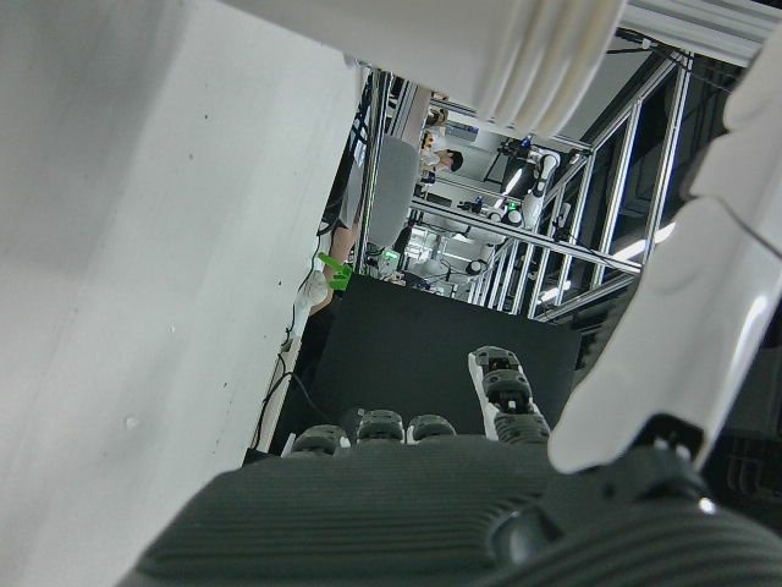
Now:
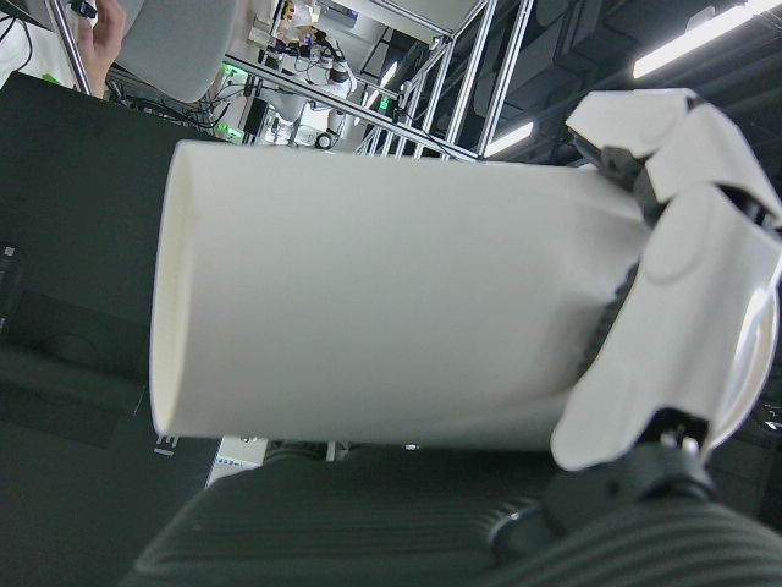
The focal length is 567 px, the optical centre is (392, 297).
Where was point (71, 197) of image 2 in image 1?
[402, 368]
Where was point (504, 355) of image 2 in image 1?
out of view
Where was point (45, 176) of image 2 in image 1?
[383, 353]
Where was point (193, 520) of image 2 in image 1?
on the gripper
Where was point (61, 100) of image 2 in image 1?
[388, 294]
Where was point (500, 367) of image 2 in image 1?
out of view
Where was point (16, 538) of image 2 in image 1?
out of view
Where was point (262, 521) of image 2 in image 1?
on the gripper
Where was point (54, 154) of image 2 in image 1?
[387, 335]
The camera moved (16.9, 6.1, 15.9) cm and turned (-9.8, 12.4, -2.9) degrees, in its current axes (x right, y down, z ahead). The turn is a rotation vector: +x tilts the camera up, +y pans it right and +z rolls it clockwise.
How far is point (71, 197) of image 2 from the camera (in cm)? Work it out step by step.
In image 1: (402, 368)
Lens distortion: small
Without the rotation = (402, 368) rotated by (9.8, -12.4, 2.9) degrees = (277, 268)
Shift in x = 277 - 71 = 206 px
Pixels from centre = 277 - 392 = -115 px
Depth = (focal length * move right - pixels from centre * move ahead) / shift = (567 * 16.9 - (-115) * 15.9) / 206 = (9582.3 - (-1828.5)) / 206 = 11410.8 / 206 = 55.4 cm
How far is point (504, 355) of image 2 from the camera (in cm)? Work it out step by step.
In image 1: out of view, so can't triangulate
Estimated depth: about 12.0 cm
